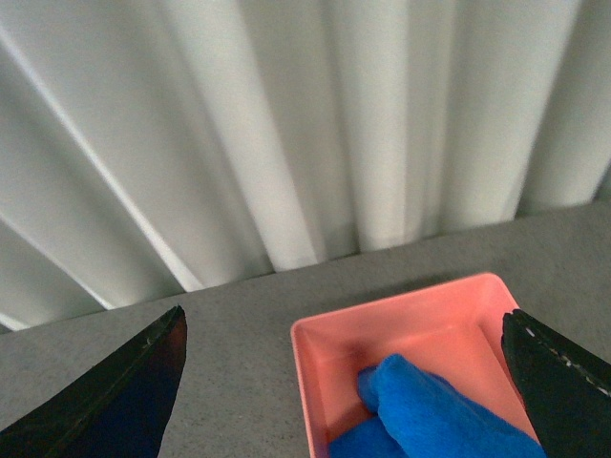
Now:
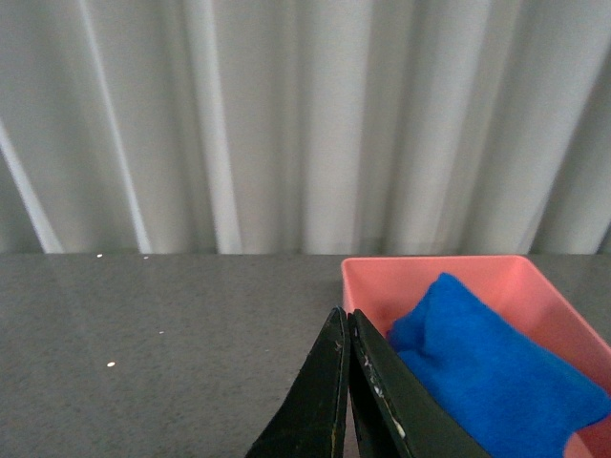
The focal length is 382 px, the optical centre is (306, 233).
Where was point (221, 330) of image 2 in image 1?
[195, 398]
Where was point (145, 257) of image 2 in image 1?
[110, 312]
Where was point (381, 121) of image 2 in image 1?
[309, 132]
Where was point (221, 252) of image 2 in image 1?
[184, 288]
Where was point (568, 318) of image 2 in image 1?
hidden
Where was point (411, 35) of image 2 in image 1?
[315, 28]
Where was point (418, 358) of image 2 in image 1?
[381, 438]
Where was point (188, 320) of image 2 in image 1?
hidden
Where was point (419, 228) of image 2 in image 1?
[385, 225]
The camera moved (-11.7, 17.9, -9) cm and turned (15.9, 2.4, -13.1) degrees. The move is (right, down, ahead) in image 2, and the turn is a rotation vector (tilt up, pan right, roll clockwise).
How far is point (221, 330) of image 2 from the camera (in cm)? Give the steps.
Match in image 1: (195, 398)
Lens distortion: small
Corrected for the turn = (195, 398) rotated by (-15.9, -2.4, 13.1) degrees = (101, 508)
Shift in y = 508 - 330 = 178 px
Pixels from centre = 508 - 233 = 275 px
Depth = (focal length × move down - pixels from centre × move ahead) / shift = (382 × 17.9 - 275 × (-9)) / 178 = (6837.8 - (-2475)) / 178 = 9312.8 / 178 = 52.3 cm
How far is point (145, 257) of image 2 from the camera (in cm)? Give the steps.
Match in image 1: (110, 312)
Lens distortion: small
Corrected for the turn = (110, 312) rotated by (-15.9, -2.4, 13.1) degrees = (44, 379)
Shift in y = 379 - 257 = 122 px
Pixels from centre = 379 - 233 = 146 px
Depth = (focal length × move down - pixels from centre × move ahead) / shift = (382 × 17.9 - 146 × (-9)) / 122 = (6837.8 - (-1314)) / 122 = 8151.8 / 122 = 66.8 cm
